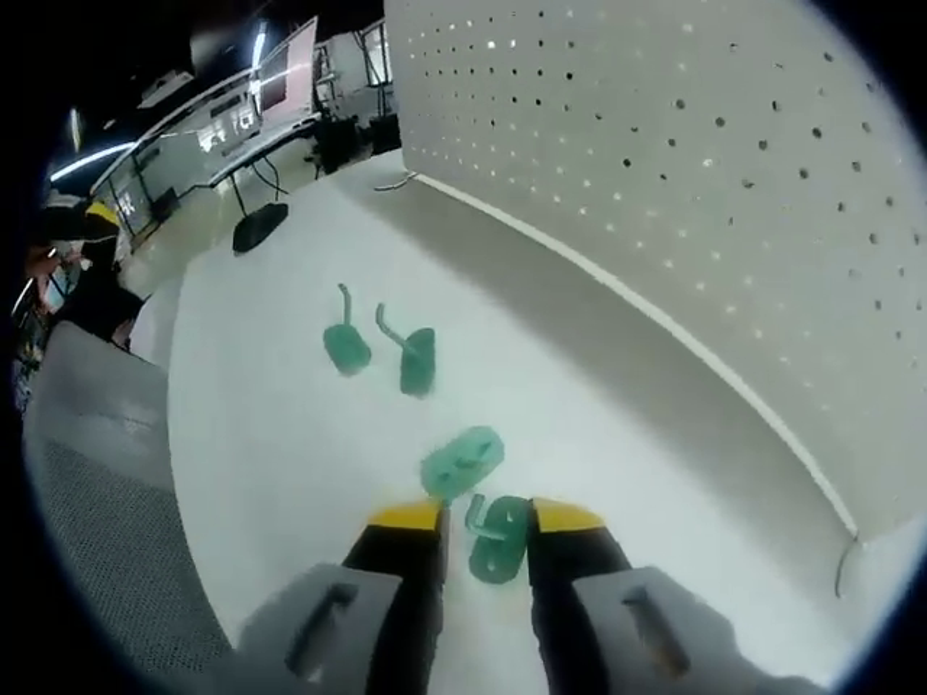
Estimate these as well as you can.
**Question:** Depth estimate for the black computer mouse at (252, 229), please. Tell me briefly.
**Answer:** I'd estimate 29.9 centimetres.

